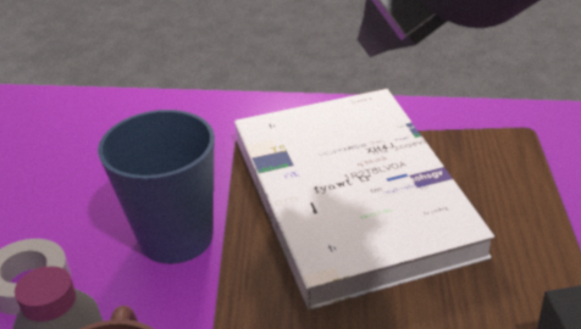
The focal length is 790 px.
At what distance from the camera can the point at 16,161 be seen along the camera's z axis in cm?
70.8

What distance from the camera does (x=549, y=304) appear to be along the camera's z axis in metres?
0.470

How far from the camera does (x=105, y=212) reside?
64.8 cm

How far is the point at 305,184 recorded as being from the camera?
2.039 feet

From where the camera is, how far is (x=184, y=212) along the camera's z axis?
1.847 feet

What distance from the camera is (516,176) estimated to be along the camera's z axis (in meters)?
0.649

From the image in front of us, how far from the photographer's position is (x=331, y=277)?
542 millimetres

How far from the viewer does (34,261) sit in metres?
0.598

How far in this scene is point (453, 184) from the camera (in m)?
0.611
